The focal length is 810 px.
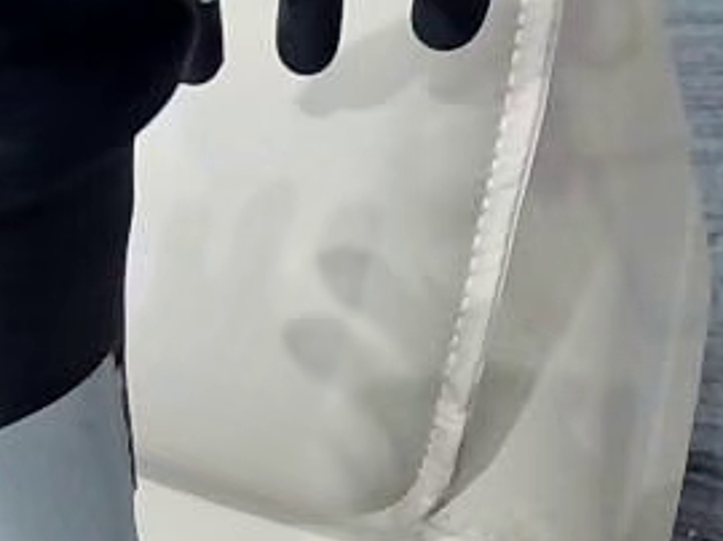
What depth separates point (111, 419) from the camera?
2.63 inches

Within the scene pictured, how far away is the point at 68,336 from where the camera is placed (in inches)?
2.30

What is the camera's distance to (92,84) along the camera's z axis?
0.05 metres

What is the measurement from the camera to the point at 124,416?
0.228 feet

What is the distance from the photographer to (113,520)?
0.07 metres
